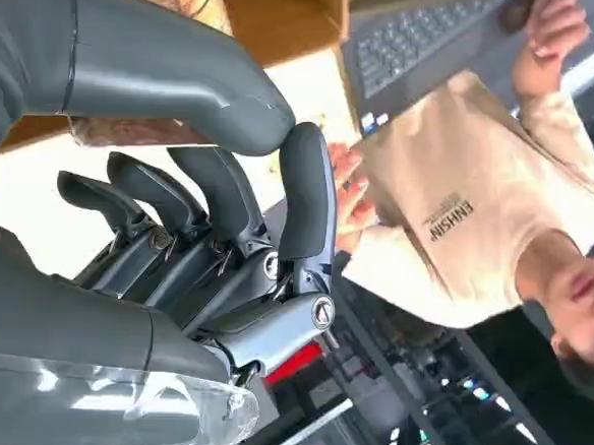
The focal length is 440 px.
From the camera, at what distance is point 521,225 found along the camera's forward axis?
0.72 m

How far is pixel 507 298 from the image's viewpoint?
0.73 meters

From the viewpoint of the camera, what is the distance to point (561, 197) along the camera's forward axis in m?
0.72

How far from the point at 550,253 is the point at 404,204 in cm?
24.4

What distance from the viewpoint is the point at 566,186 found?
728 millimetres

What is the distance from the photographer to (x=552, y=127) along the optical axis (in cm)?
72.5

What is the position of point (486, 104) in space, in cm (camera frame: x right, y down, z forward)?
(33.9, -21.2, 78.9)

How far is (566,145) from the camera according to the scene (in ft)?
2.39

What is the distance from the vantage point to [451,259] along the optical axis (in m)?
0.76

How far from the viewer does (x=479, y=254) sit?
2.435ft

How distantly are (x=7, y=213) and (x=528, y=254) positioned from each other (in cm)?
71.1

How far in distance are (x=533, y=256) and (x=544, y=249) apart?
2.0 cm

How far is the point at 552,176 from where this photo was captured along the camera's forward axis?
73.1 cm

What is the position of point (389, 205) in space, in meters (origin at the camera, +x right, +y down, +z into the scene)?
(0.169, -0.031, 0.817)

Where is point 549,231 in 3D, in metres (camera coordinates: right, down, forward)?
(0.408, 0.014, 0.717)
